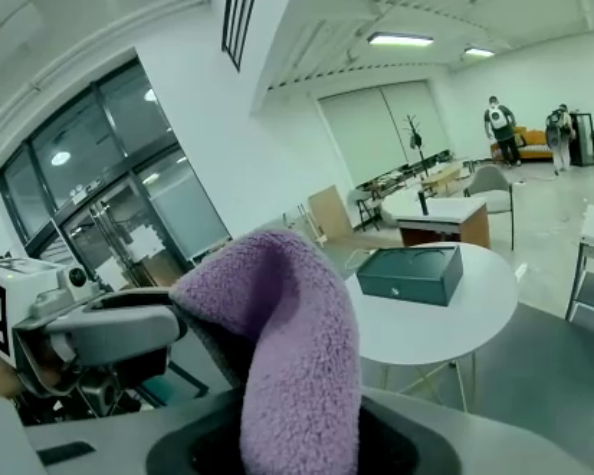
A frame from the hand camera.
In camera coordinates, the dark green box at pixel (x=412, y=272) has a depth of 47.0 cm.
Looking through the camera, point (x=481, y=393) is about 67.0 cm away.
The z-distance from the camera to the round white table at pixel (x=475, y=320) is 32.6 cm.
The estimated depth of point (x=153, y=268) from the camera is 346.7 cm.
